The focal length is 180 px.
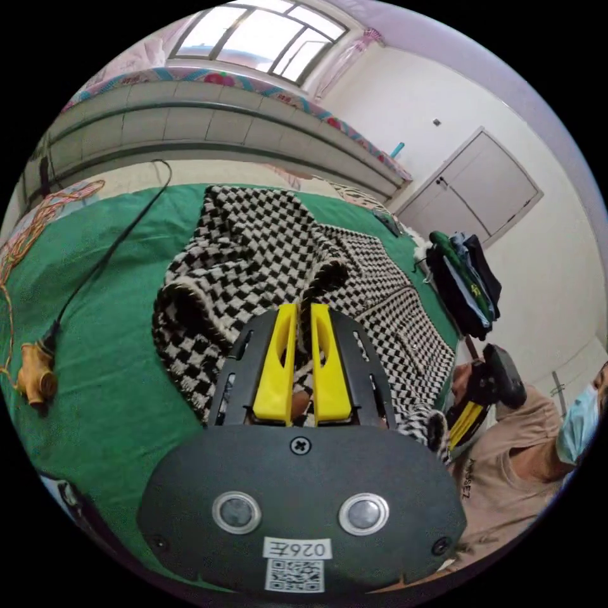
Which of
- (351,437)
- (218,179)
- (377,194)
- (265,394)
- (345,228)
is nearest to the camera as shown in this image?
(351,437)

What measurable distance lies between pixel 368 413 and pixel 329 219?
1.647 ft

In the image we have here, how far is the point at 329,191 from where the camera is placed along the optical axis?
2.087 feet

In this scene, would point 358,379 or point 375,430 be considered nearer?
point 375,430

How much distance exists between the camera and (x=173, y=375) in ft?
0.476

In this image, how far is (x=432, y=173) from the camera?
1.463m

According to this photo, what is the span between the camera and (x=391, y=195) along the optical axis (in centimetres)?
195.0

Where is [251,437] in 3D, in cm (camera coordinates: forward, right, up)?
(4.8, -1.8, -4.1)

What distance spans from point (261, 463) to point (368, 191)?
7.449 ft

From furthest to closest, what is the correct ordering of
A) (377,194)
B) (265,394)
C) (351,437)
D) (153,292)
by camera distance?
(377,194)
(153,292)
(265,394)
(351,437)

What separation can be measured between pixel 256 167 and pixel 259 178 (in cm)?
9.9

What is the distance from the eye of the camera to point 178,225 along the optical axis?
0.741 ft

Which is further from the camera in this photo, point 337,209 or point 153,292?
point 337,209

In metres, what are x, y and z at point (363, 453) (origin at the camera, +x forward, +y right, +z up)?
(0.043, 0.018, -0.045)

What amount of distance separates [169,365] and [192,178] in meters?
0.429

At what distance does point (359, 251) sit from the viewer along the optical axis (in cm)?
42.7

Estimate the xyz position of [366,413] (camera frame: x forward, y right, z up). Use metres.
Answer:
(0.062, 0.024, -0.041)

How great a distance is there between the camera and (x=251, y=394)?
0.222 feet

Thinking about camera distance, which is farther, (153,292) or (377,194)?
(377,194)

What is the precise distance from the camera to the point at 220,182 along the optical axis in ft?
1.125

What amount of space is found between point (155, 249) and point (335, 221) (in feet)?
1.456

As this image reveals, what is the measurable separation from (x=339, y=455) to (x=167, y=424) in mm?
186

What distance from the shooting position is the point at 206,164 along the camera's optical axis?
1.192 feet
